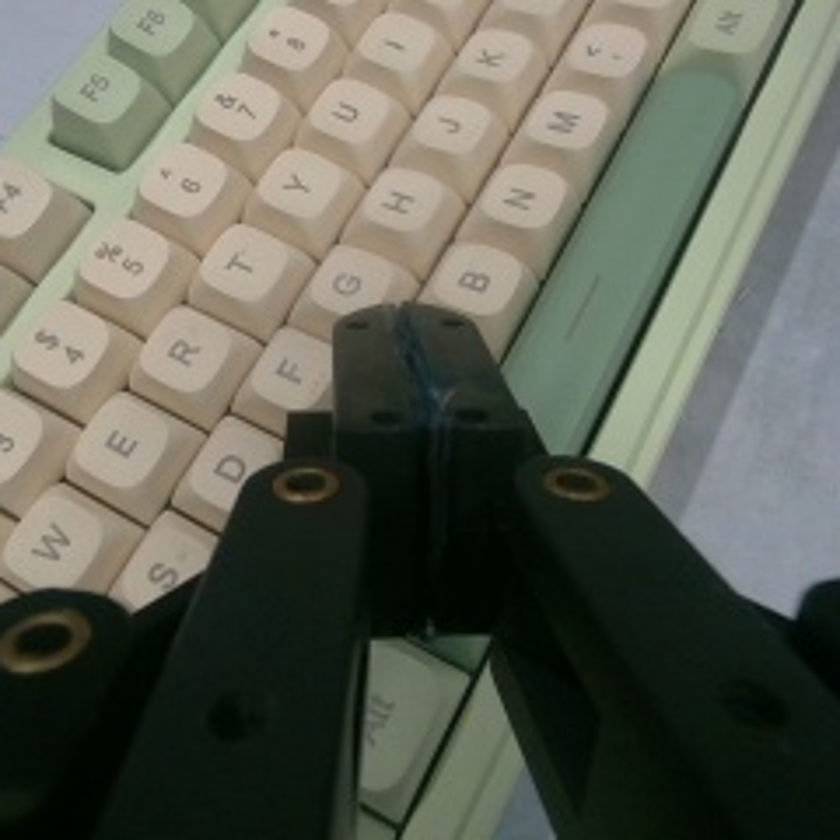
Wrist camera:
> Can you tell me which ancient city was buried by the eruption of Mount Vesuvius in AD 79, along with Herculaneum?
Pompeii
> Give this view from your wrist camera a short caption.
Black gripper above a cream and green keyboard
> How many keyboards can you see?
Just one
> The keys located at x=141, y=264: how wide (cm)? Answer in JSON.
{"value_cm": 1.7}
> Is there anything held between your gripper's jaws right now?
No, my jaws are closed together with nothing visible between them.
